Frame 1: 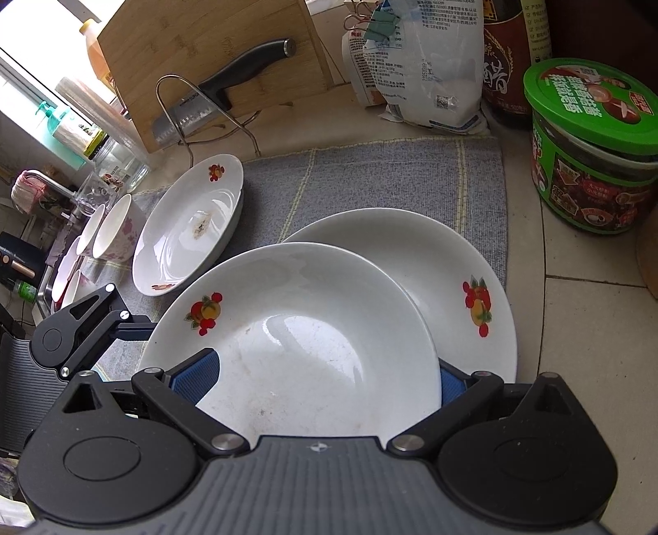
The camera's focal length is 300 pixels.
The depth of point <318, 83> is 245 mm.
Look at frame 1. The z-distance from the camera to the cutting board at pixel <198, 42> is 250 mm.
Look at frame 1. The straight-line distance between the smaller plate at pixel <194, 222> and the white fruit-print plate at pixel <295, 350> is 242 mm.
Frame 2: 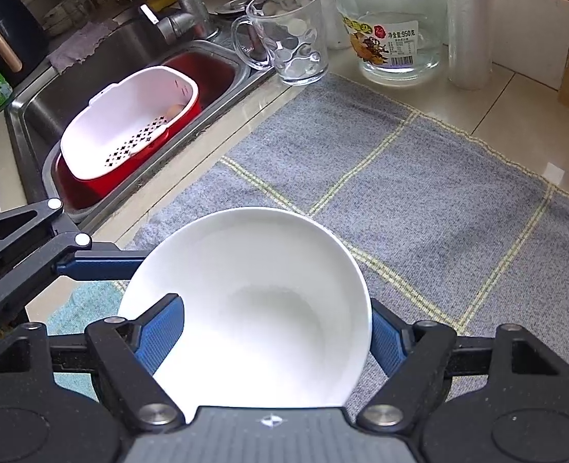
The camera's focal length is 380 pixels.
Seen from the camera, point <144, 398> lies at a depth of 61 mm.
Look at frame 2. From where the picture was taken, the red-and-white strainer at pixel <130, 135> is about 549 mm away.
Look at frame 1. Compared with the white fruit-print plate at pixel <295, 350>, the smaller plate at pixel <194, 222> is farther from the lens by 175 mm.
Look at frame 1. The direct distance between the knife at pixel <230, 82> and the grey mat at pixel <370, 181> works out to 181 mm.
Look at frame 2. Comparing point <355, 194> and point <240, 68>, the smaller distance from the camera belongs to point <355, 194>.
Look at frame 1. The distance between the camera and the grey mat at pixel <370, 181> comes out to 239 mm.
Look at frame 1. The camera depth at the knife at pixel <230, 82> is 260 mm.
